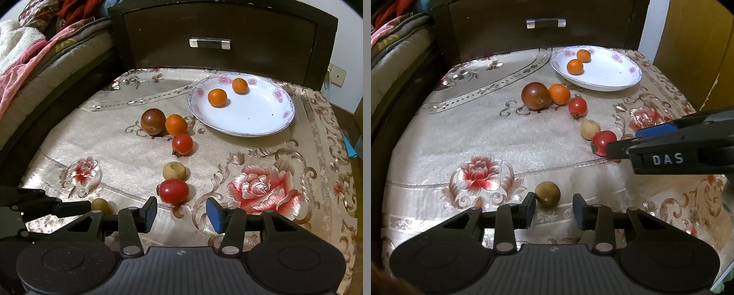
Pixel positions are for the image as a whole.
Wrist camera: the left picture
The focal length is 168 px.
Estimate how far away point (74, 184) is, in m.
0.227
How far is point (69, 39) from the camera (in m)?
0.264
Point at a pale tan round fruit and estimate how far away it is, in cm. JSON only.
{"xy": [174, 171], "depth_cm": 20.1}
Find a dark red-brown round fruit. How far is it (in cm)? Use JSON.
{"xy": [153, 122], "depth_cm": 24.6}
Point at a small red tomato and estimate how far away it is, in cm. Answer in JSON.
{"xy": [181, 144], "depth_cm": 22.5}
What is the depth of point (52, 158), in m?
0.259
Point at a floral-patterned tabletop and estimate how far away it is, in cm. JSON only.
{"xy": [260, 156], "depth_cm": 21.6}
